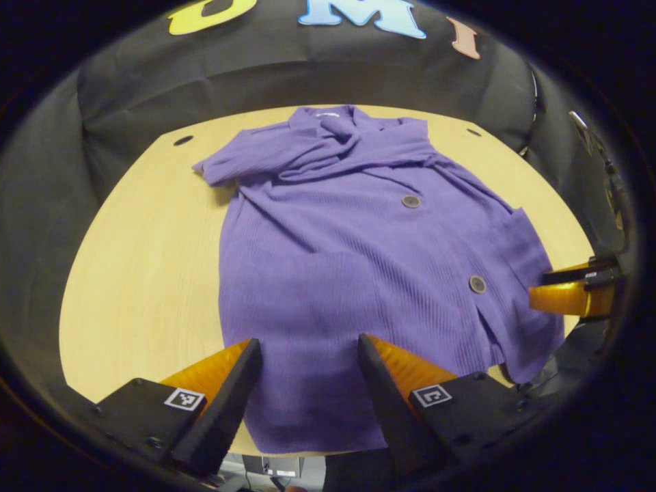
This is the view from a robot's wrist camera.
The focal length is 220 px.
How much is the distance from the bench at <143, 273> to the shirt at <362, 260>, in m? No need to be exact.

0.25 m

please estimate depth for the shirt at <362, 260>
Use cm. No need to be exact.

20 cm

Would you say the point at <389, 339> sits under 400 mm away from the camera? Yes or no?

yes

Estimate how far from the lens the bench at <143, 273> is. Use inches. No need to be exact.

8 in

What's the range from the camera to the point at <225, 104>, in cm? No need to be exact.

49 cm

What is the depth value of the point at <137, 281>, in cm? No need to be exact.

18 cm

